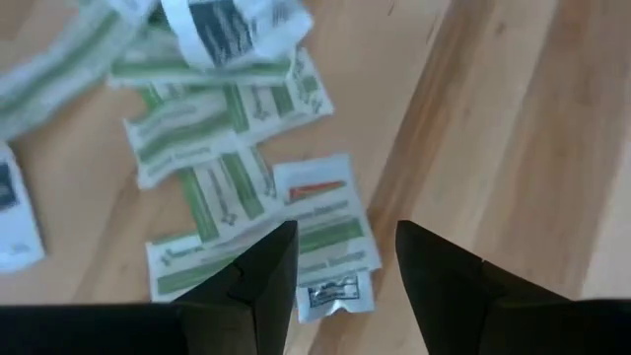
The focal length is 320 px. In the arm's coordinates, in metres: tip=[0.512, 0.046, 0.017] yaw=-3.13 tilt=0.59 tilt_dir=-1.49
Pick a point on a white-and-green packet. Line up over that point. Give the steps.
White-and-green packet: at (323, 229)
Where the gripper would land: (350, 234)
Error right in the picture ≈ -0.010 m
Error up in the picture ≈ 0.002 m
Picture right, in the arm's axes = (cos(yaw), sin(yaw)) = (cos(-3.13), sin(-3.13)) = (-1.000, -0.012)
Picture up, in the arm's axes = (-sin(yaw), cos(yaw)) = (0.012, -1.000)
Move = error right × picture right + error up × picture up = -0.010 × (-1.000, -0.012) + 0.002 × (0.012, -1.000) = (0.010, -0.002) m
Target = tip + move = (0.512, 0.046) + (0.010, -0.002) = (0.522, 0.044) m
Length of the move = √(0.010² + (-0.002)²) = 0.010 m
Already lined up (within 0.02 m)? 0.010 < 0.02, so yes
